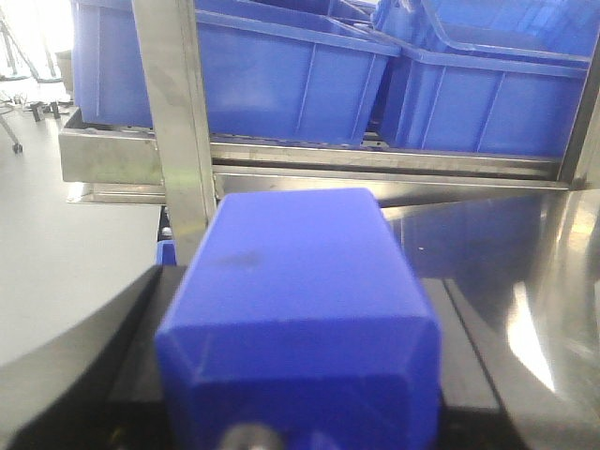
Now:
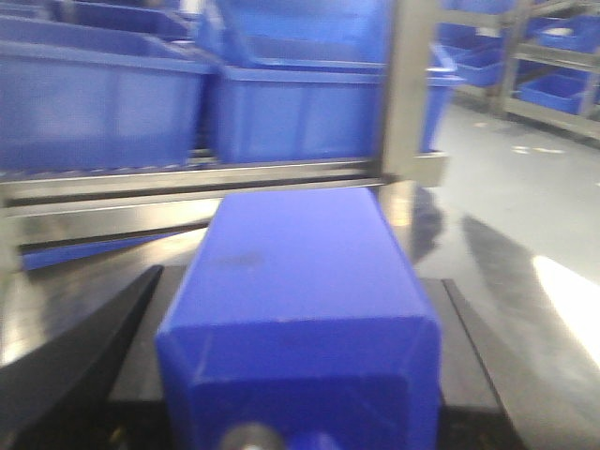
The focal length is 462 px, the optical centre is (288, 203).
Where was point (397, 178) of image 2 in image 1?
[585, 185]
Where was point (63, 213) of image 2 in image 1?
[255, 176]
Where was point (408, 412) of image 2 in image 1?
on the gripper
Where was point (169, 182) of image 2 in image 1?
[345, 160]
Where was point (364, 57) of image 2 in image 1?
[548, 50]
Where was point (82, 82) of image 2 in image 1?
[282, 56]
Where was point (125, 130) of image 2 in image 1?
[309, 106]
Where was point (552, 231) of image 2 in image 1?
out of view
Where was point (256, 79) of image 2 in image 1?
[447, 63]
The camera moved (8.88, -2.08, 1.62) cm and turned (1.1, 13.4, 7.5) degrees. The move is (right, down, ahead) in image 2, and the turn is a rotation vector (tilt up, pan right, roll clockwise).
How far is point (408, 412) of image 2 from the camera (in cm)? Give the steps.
In image 1: it moves with the camera, so can't triangulate
Estimated depth ≈ 6.8 cm
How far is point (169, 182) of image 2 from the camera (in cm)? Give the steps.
In image 1: (345, 160)
Lens distortion: small
Without the rotation = (345, 160) rotated by (-1.1, -13.4, -7.5) degrees = (231, 169)
Disparity in x = 231 − 169 = 62 px
Pixels from centre = 231 − 288 = -57 px
Depth = (focal length × move right − pixels from centre × move ahead) ÷ disparity = (462 × 8.88 − (-57) × 1.62) ÷ 62 = (4102.56 − (-92.34)) ÷ 62 = 4194.9 ÷ 62 = 67.7 cm
